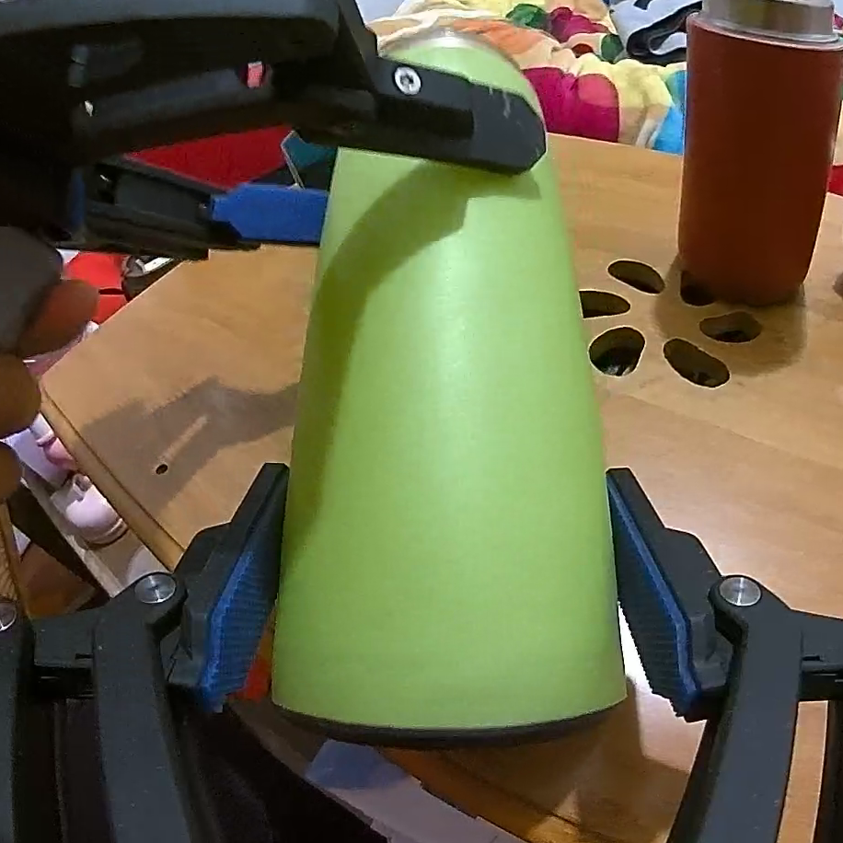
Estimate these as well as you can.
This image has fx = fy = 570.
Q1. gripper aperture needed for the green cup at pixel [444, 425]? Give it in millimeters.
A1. I'd say 57 millimeters.

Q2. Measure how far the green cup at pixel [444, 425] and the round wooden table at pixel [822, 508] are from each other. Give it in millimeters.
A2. They're about 128 millimeters apart.

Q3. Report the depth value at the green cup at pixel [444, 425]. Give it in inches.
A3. 3.6 inches or so.

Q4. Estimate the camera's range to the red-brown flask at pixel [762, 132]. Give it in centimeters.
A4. I'd say 15.9 centimeters.

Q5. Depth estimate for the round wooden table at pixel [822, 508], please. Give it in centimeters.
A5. That's 13.7 centimeters.

